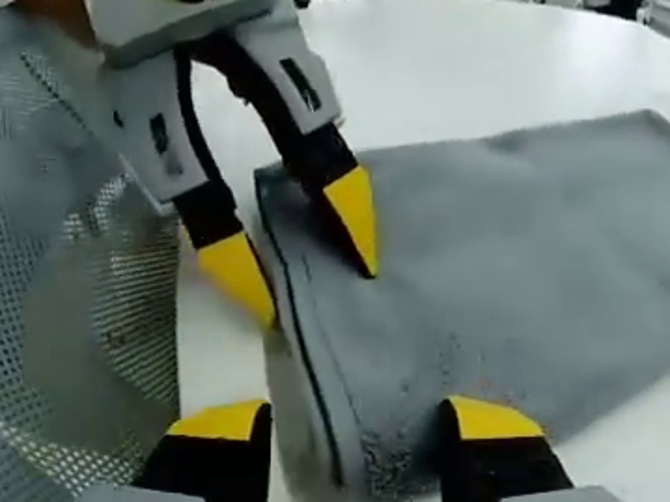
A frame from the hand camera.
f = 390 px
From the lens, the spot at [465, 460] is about 7.5 centimeters away.
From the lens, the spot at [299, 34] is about 14.9 centimeters away.
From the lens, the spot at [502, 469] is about 6.8 centimeters away.
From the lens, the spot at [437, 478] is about 11.4 centimeters away.
